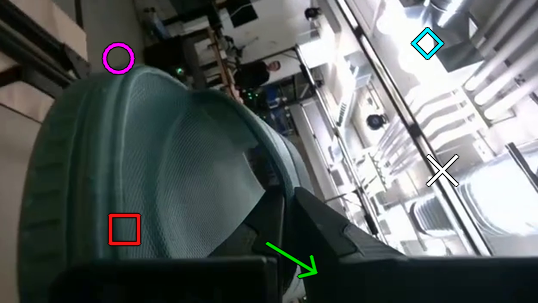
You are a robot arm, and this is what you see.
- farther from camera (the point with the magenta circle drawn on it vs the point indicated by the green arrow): The point with the magenta circle drawn on it.
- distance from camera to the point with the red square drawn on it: 8 cm.
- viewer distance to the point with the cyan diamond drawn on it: 234 cm.
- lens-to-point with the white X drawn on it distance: 242 cm.
